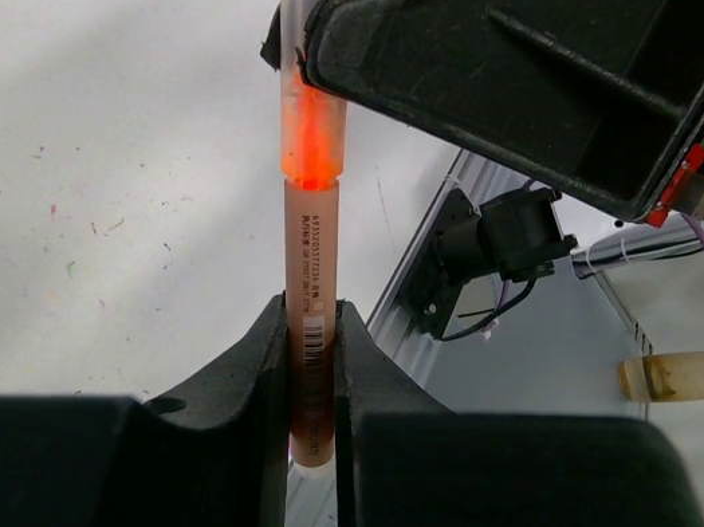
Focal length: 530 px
| depth reading for the pen located at <310, 244> | 105 millimetres |
| less depth (the table located at <73, 191> vs the cap located at <314, 137>) | the cap |
| the point at <216, 341> z-depth | 389 millimetres |
| the point at <157, 141> distance from viewpoint | 395 millimetres |
